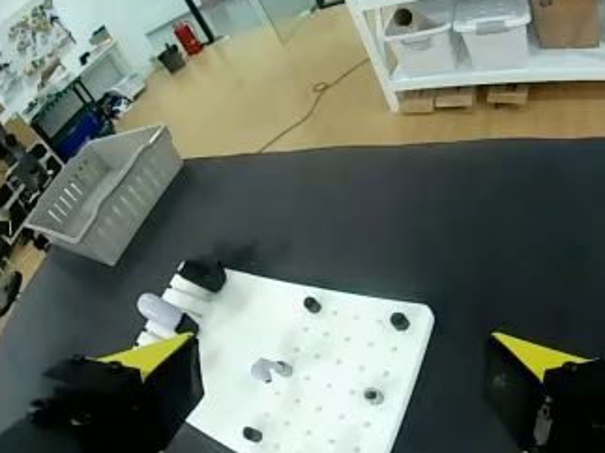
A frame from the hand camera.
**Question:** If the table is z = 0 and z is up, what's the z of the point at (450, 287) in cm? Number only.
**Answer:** 0.0

